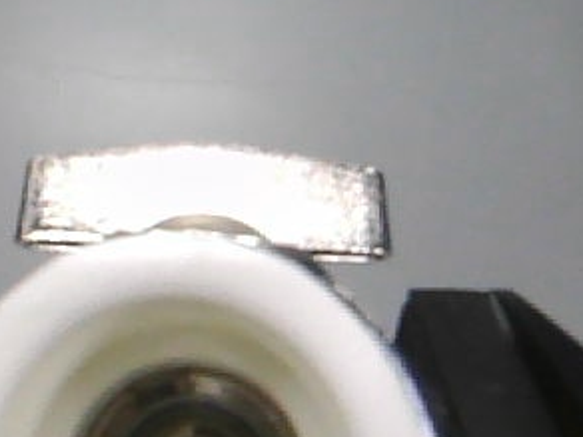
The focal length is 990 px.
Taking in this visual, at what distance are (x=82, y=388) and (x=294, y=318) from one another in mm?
21

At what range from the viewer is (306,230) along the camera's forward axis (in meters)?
0.120

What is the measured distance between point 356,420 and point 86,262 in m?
0.029

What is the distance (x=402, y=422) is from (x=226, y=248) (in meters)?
0.022

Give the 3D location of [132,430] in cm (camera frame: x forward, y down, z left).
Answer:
(10.0, 2.1, 1.6)

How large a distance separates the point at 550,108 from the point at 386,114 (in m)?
0.230

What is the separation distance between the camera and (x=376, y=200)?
0.132 meters

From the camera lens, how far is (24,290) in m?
0.095

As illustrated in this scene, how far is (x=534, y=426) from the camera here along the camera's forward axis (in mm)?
93

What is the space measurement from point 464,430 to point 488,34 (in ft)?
4.570

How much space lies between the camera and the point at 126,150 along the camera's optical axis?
0.116 m

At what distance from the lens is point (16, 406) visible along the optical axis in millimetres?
89

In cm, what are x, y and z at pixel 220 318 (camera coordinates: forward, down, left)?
(9.7, 1.0, 0.7)

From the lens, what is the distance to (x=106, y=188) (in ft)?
0.352

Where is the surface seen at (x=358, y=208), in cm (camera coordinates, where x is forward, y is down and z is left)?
(12.4, -0.1, -0.8)

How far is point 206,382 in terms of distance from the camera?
10.2 cm

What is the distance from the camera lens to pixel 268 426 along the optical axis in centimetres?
10.0
